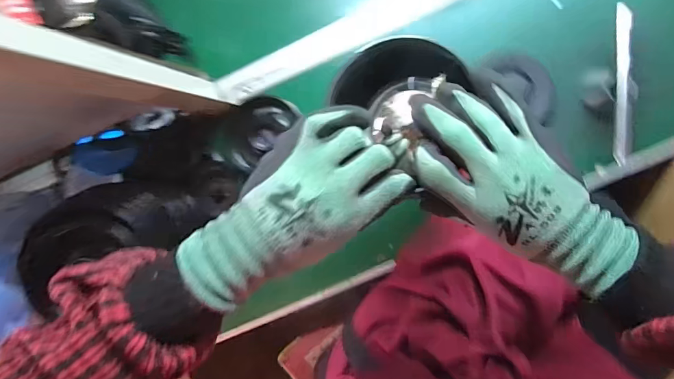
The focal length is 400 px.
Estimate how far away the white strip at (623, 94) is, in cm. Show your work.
Opposite edges: (625, 4), (621, 166)
Real span: about 21.2 cm
Apparent span = sqrt((625 - 621)^2 + (166 - 4)^2) = 162 px
Distance = focal length * real span / apparent span = 400 * 21.2 / 162 = 52.3 cm
